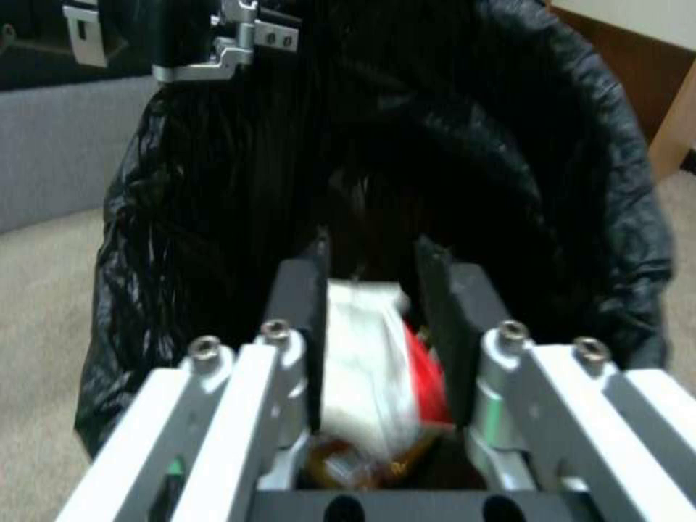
Between the spot at (132, 92) and the spot at (186, 25), the nearer to the camera turns out to be the spot at (186, 25).
The nearer to the camera, of the spot at (86, 114) and the spot at (22, 355), is the spot at (22, 355).
Relative to the camera, the spot at (46, 475) sits at a depth of 39.1 cm.
